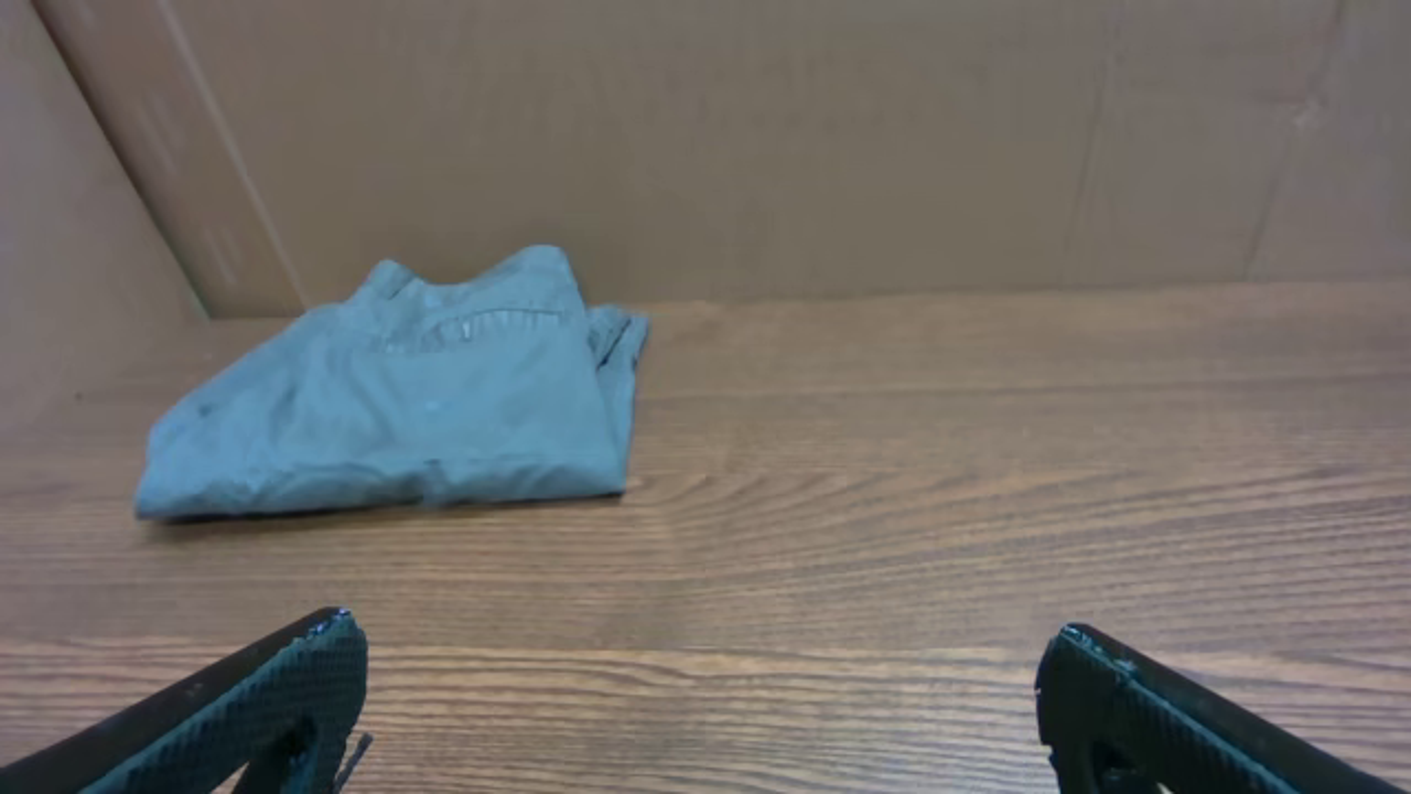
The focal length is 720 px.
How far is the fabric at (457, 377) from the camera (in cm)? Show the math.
Physical span ≈ 27.6 cm
Opposite edges: (195, 391), (634, 368)
Span in the image = √((634 − 195)² + (391 − 368)²) = 440 px
Depth = focal length × physical span / span in the image = 720 × 27.6 / 440 = 45.2 cm
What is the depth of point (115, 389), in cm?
55.5
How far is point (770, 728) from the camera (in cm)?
26.7
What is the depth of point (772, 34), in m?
0.50
